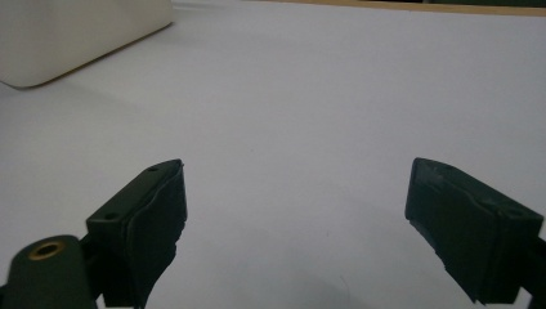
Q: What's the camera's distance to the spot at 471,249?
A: 7 cm
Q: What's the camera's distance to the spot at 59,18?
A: 31 cm
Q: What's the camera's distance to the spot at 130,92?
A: 29 cm
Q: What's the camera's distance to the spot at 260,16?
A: 42 cm
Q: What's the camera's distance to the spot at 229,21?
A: 42 cm
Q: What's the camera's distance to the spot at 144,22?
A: 39 cm
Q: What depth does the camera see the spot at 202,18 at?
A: 45 cm
